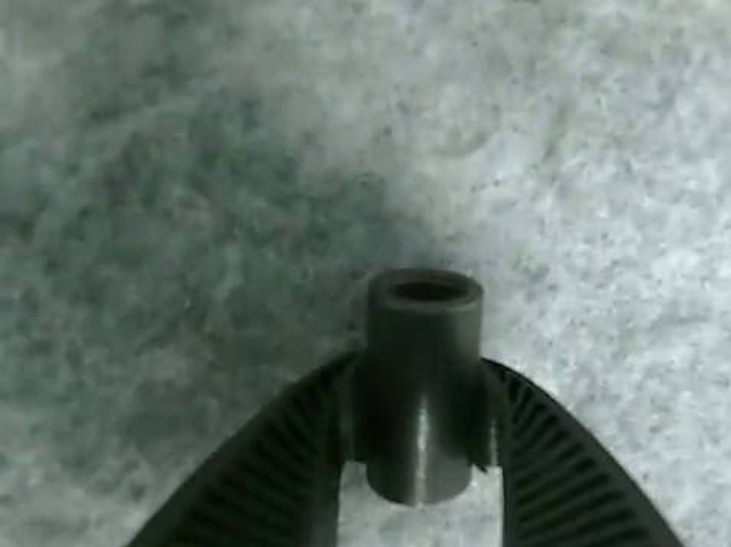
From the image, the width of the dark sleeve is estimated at 2 cm.
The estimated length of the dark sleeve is 4 cm.
